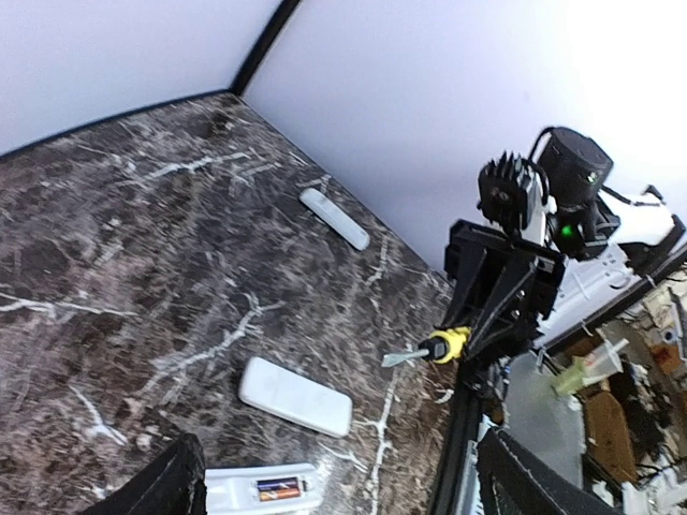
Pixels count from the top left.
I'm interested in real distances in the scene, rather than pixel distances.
* **Distance (pixel (113,436), pixel (486,427)):** 564 mm
* **lens-to-pixel (497,458) distance:** 80 mm
* **pixel (550,146) camera depth:** 267 mm
* **pixel (318,248) observed depth:** 589 mm
* **Euclidean distance pixel (550,146) to pixel (318,248):** 392 mm
* **distance from camera to pixel (146,401):** 299 mm
* **dist pixel (497,458) to pixel (114,68):** 614 mm
* **further back: pixel (114,68) or pixel (486,427):** pixel (486,427)
